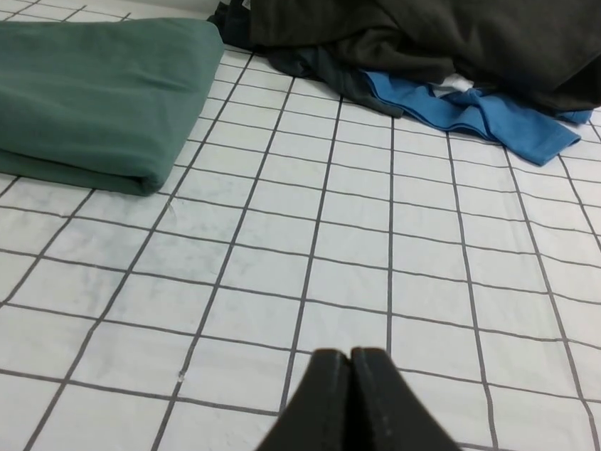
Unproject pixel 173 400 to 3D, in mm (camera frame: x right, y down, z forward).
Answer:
(-56, 77, 286)

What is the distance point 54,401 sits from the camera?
0.280 metres

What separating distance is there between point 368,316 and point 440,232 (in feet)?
0.343

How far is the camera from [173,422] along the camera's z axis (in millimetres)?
278

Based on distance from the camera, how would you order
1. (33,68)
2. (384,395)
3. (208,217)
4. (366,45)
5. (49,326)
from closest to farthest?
(384,395) < (49,326) < (208,217) < (33,68) < (366,45)

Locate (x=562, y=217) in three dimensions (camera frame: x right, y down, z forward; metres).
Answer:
(0.188, -0.006, 0.455)

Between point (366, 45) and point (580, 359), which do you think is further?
point (366, 45)

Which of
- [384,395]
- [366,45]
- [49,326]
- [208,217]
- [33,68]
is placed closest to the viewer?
[384,395]

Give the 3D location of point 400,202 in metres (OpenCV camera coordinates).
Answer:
(0.070, -0.016, 0.448)

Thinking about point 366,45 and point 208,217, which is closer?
point 208,217

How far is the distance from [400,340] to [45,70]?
349 millimetres

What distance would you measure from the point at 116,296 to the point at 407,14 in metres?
0.385

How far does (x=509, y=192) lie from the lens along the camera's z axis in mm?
478

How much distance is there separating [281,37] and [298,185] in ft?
0.756

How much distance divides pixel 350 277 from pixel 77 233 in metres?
0.158

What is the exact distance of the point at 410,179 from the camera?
1.568ft

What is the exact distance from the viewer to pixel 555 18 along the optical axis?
1.828ft

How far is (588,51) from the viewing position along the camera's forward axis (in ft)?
1.788

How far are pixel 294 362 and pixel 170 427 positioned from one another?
0.066 m

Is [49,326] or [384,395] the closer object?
[384,395]

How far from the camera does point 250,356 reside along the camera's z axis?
1.026 feet

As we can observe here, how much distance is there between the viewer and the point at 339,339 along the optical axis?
328 millimetres

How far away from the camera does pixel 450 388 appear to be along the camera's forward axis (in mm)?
308
